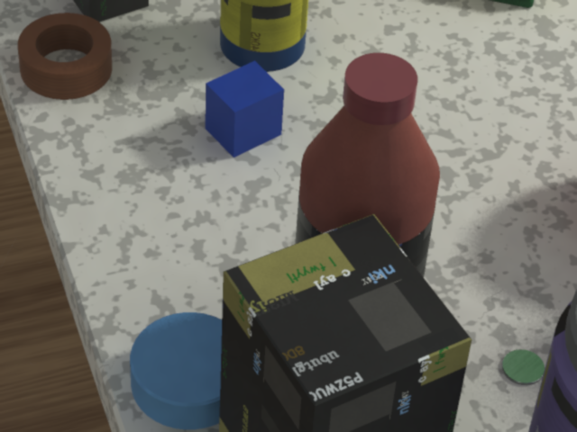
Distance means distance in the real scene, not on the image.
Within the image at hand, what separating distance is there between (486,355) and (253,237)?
136 millimetres

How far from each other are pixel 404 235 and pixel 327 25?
28.9 cm

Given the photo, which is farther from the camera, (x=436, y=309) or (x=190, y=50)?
(x=190, y=50)

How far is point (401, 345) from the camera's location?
2.117 feet

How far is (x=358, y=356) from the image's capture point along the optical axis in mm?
640

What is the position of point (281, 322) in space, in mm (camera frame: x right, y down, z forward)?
(-3, 42, 650)

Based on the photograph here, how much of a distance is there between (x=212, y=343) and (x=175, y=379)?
0.089 ft

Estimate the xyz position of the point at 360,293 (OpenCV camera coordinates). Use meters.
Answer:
(0.029, 0.031, 0.662)

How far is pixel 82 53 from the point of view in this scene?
0.944 metres

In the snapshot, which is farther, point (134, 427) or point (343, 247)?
point (134, 427)

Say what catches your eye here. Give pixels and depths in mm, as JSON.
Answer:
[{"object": "cylinder", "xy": [178, 370], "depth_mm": 768}, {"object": "coin", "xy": [523, 367], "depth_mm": 802}]

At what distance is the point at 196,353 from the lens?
776 mm

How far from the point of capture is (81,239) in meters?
0.848

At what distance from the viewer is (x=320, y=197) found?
702 mm

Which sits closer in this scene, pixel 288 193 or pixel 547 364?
pixel 547 364

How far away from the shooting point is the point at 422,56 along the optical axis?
3.137 feet

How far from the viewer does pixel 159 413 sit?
30.14 inches

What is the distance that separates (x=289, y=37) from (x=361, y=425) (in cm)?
33.2
